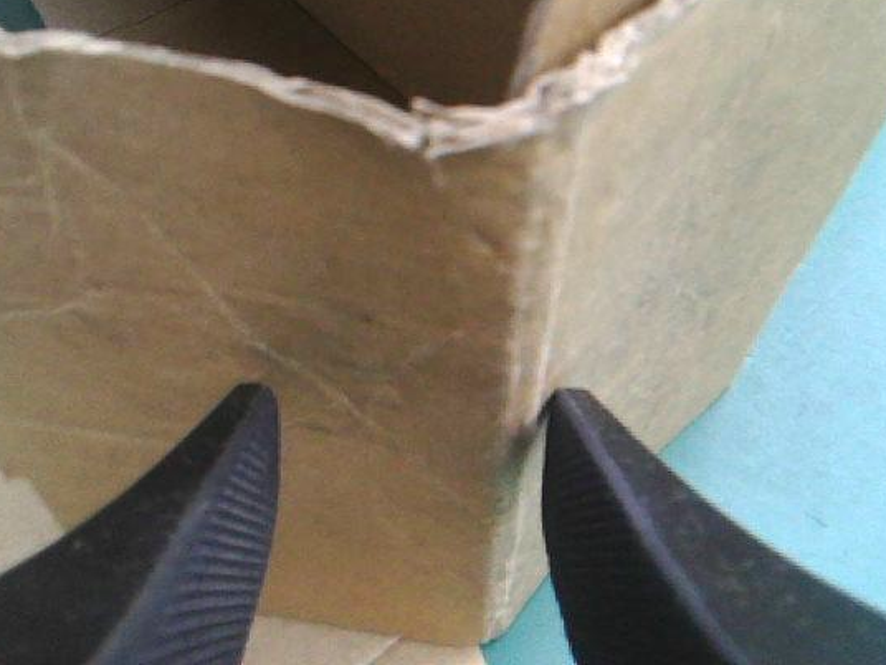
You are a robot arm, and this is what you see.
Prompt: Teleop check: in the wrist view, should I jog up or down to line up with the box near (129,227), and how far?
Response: Up 3.8 centimetres.

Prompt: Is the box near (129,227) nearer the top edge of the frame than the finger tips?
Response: Yes.

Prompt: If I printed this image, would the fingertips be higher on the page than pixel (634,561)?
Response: Yes.

